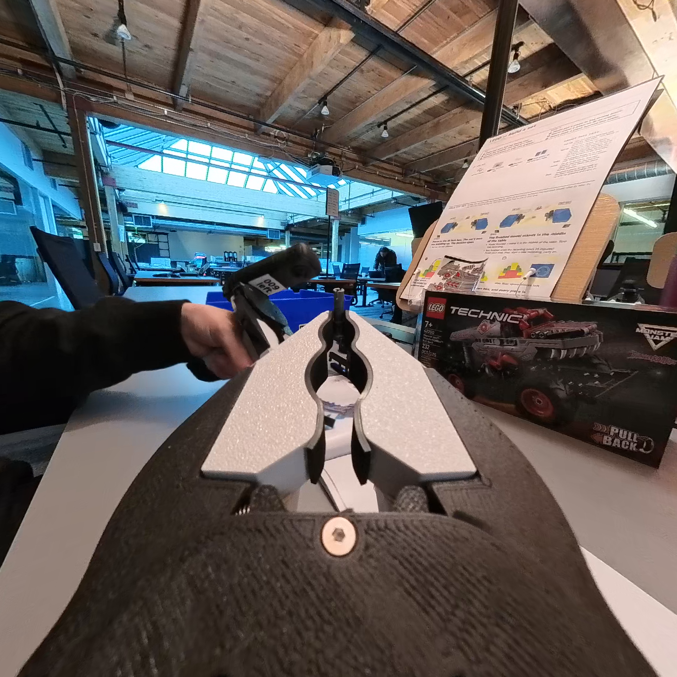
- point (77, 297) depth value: 1.1 meters
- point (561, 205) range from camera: 0.4 meters
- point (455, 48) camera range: 3.2 meters
